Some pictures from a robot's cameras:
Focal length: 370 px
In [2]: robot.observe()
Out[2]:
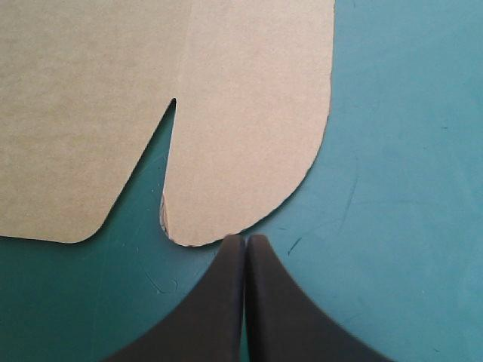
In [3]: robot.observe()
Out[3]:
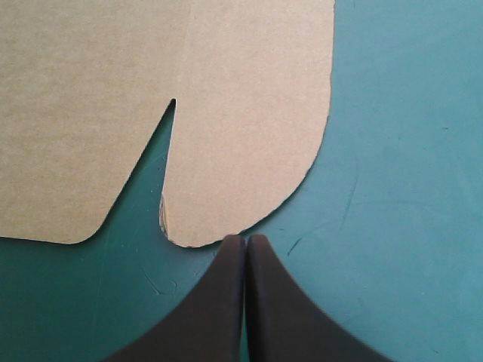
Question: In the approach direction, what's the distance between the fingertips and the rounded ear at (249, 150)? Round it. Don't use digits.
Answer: eleven centimetres

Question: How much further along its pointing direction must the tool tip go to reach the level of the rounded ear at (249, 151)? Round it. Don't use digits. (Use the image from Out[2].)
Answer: eleven centimetres

